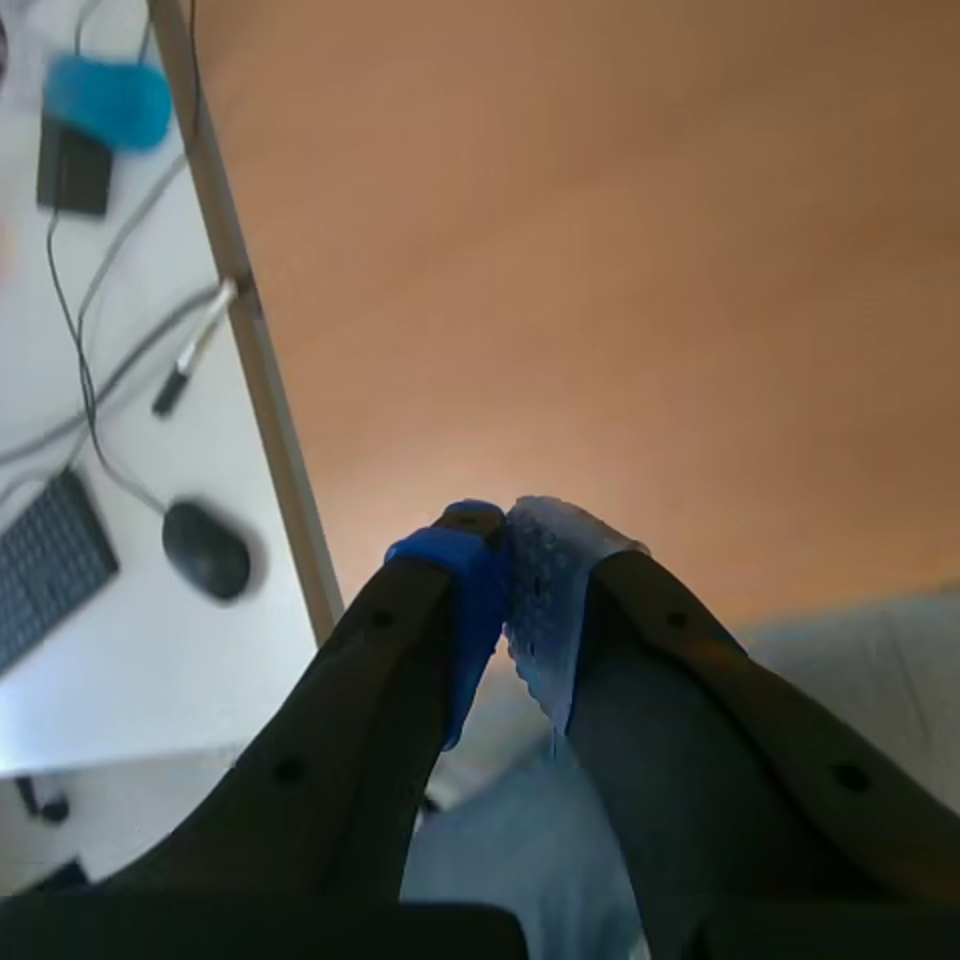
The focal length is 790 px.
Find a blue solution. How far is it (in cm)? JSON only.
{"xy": [115, 101], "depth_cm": 60.5}
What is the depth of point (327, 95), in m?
0.549
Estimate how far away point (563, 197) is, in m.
0.460
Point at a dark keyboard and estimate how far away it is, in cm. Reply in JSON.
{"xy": [53, 559], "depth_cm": 75.8}
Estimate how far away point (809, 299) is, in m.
0.393
